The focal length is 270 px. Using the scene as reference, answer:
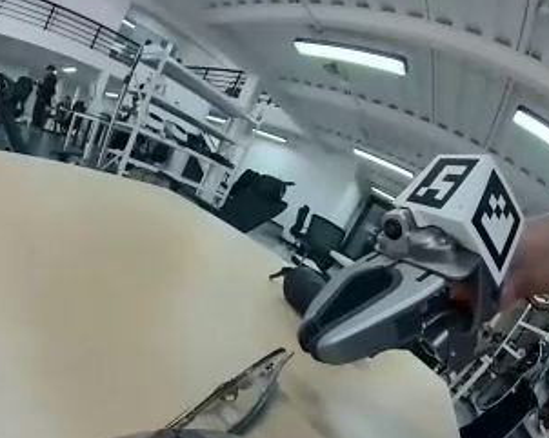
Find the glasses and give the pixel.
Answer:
[240, 389]

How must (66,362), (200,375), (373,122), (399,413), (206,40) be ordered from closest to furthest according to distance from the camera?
(66,362) < (200,375) < (399,413) < (206,40) < (373,122)

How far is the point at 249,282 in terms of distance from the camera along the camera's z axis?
443 mm

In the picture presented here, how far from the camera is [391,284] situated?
0.694ft

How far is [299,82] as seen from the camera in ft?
15.932

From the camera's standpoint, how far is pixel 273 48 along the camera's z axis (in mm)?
3986

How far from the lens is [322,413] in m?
0.216

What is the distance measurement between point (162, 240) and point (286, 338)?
9.60 inches

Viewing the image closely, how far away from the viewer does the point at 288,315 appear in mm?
397

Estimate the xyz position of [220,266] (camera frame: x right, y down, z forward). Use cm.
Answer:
(-8.4, 7.5, 44.1)

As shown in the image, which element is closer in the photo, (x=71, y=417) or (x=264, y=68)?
(x=71, y=417)

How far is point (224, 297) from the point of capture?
0.334m

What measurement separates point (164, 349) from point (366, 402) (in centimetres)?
24.5

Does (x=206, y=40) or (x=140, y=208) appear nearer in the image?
(x=140, y=208)

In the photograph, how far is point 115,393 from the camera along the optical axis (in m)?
0.112

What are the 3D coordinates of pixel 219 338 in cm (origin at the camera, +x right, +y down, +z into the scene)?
(-4.6, 10.9, 23.4)

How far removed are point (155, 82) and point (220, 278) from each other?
122.17 inches

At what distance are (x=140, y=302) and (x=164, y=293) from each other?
0.042 m
